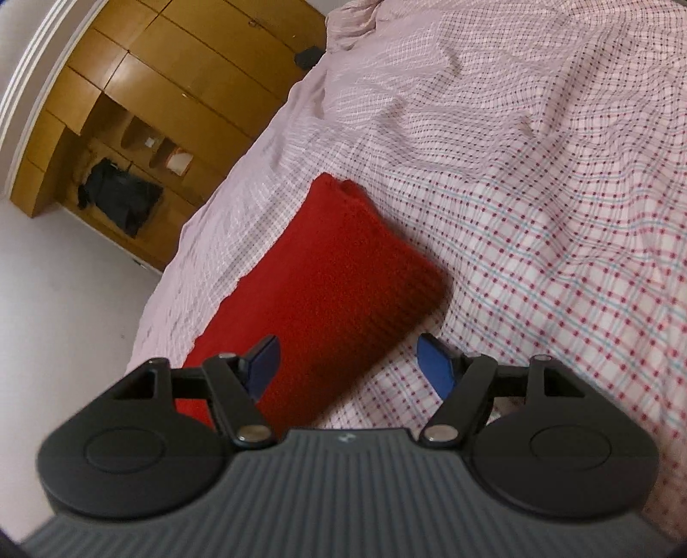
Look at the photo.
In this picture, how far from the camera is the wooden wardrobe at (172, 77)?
6.3 ft
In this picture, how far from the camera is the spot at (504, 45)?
0.7 ft
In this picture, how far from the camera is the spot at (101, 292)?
7.9 ft
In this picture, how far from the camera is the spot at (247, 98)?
7.3 ft
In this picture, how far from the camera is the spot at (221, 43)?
6.3 ft
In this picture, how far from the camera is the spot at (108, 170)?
8.2 ft
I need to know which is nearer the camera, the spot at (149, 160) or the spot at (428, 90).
the spot at (428, 90)
